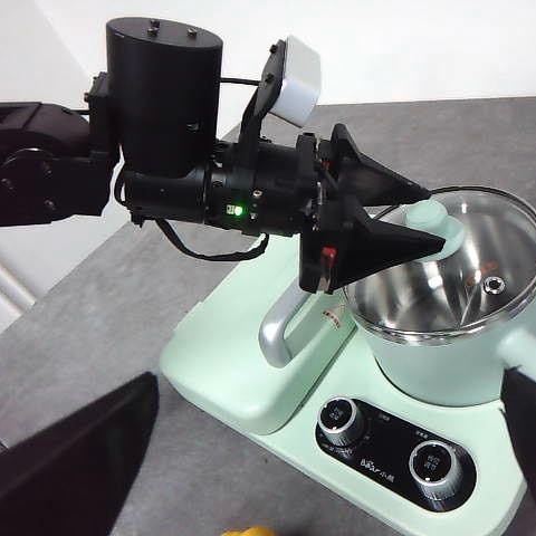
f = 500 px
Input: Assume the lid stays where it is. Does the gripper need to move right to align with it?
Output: Yes
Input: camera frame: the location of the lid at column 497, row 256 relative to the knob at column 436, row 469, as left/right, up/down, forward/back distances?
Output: Right by 53 mm, up by 145 mm, forward by 34 mm
